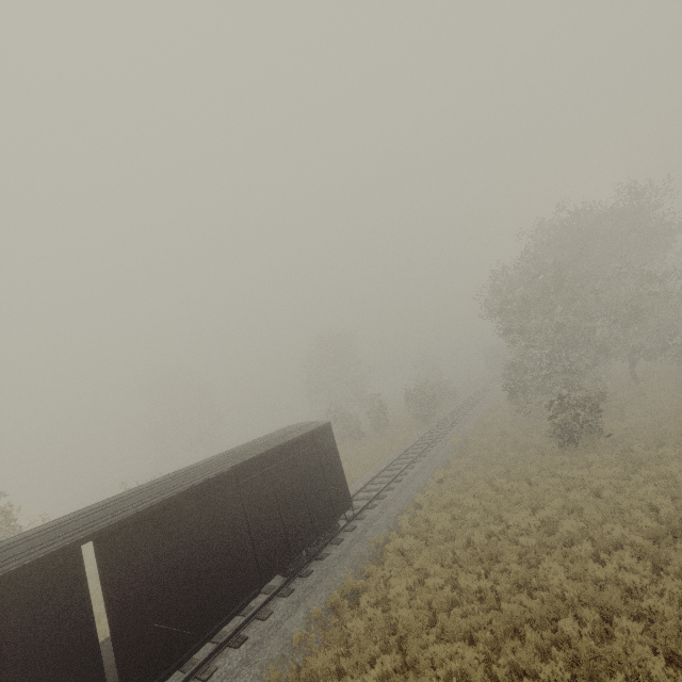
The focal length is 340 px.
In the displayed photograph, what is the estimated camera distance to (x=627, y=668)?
6520mm

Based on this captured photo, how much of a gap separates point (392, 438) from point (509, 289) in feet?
55.9

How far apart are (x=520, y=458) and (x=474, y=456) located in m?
2.64

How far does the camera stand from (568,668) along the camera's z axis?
6.93 meters

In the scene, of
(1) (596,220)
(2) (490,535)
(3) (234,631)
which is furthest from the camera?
(1) (596,220)

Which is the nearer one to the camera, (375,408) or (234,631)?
(234,631)

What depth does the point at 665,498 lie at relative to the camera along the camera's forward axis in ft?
39.0

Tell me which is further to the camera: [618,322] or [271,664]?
[618,322]

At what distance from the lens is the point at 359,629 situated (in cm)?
948

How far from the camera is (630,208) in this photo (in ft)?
83.5

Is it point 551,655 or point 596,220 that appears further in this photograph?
point 596,220

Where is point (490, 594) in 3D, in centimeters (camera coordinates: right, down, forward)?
(415, 701, 945)

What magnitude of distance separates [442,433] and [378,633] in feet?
64.6

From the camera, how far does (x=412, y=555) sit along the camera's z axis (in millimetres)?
12477

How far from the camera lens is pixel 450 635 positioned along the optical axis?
27.9 ft

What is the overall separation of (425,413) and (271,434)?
23308 mm

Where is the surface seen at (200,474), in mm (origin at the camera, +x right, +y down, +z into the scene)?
(-4138, 3949, 10070)

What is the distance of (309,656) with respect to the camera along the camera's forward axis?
8.45 m

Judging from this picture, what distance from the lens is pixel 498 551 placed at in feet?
37.2

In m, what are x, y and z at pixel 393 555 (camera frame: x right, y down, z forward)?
(2.00, 8.16, 12.95)

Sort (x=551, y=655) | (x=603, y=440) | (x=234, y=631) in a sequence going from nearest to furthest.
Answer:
1. (x=551, y=655)
2. (x=234, y=631)
3. (x=603, y=440)

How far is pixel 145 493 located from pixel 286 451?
15.3 ft

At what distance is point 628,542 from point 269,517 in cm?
1036
